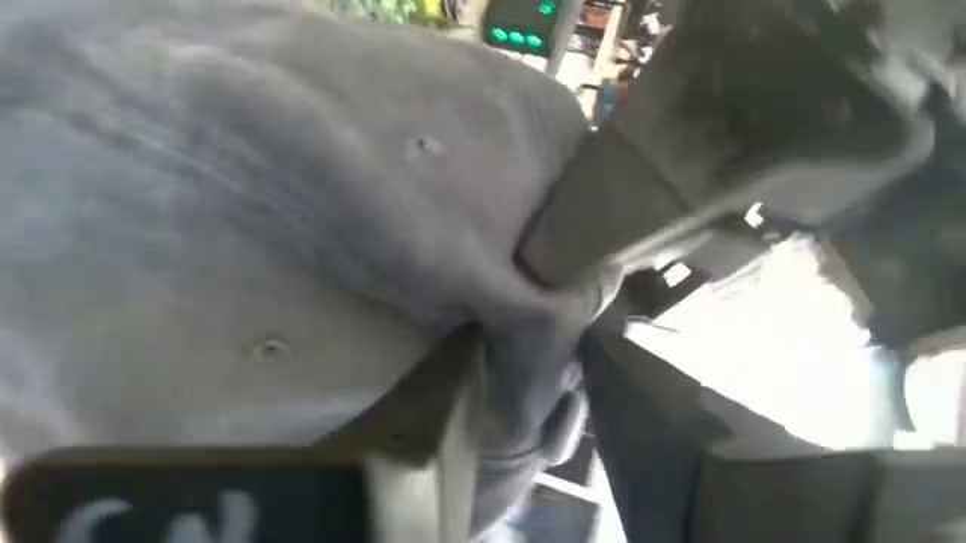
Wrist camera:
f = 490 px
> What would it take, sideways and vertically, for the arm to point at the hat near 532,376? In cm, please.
right: 0.0cm / down: 0.5cm
